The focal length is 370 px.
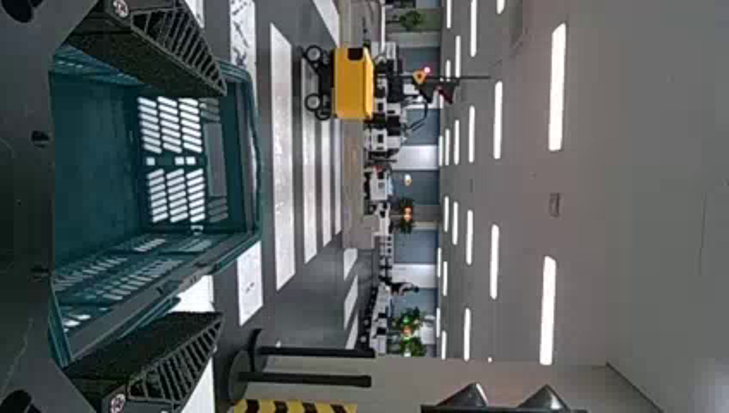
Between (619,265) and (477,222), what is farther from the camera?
(477,222)

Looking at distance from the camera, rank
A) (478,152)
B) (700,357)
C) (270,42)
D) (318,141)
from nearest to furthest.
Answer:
(700,357)
(270,42)
(318,141)
(478,152)

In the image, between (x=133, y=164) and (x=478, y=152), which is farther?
(x=478, y=152)

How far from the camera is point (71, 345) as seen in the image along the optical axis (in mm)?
225

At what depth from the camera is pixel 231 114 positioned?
0.43m

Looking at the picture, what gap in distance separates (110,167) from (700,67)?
2.77 m

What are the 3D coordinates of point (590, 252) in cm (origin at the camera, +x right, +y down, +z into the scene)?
(193.4, 40.5, 317.3)

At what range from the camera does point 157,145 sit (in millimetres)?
452

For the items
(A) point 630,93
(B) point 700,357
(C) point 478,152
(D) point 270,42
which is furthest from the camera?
(C) point 478,152

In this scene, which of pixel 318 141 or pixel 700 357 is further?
pixel 318 141

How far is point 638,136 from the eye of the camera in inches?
99.93

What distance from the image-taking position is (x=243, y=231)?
0.45 m

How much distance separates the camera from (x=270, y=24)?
9.866ft

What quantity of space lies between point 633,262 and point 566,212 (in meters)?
1.12

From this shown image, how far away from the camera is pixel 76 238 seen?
37.2cm

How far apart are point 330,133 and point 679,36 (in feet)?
13.36

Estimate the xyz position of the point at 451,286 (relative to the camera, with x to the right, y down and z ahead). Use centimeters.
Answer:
(254.5, 240.4, 1096.6)

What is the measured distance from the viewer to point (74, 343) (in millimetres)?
227

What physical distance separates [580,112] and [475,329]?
5608mm

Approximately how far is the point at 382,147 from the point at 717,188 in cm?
758.2

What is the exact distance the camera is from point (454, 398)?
1788mm

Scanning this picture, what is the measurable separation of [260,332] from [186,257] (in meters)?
2.68

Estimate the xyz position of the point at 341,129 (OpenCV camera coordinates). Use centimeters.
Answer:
(-40.1, -128.1, 638.1)
